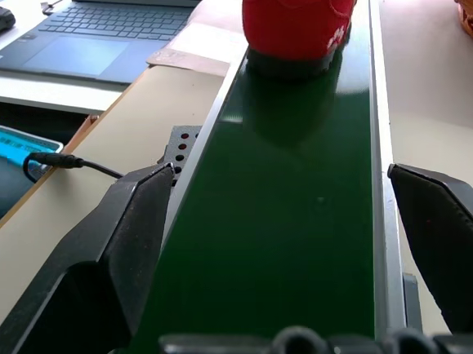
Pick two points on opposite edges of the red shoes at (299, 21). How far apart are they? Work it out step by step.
Physical span ≈ 5.8 cm
Edges: (243, 21), (350, 21)
Span in the image = 350 − 243 = 107 px
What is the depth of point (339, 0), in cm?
15.8
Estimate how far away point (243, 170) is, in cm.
14.4
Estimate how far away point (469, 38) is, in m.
0.35
